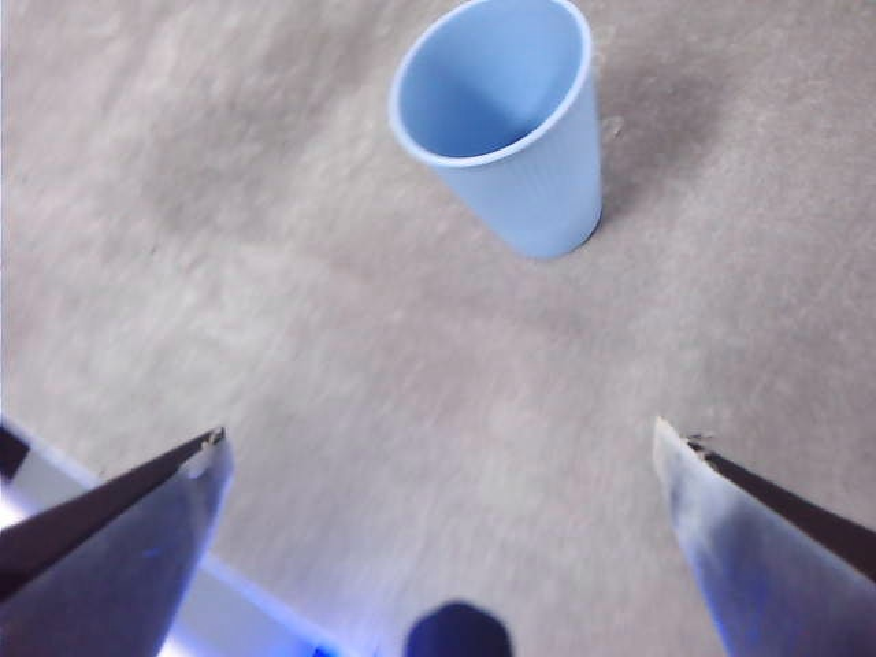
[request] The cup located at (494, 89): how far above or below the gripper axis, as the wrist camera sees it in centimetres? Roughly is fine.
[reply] 7cm up.
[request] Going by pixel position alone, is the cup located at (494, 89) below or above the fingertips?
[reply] Above.
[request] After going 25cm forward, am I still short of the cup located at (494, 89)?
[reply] No.
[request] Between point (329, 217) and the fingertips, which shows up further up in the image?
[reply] Point (329, 217).
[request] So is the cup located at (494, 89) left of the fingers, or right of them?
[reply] Right.
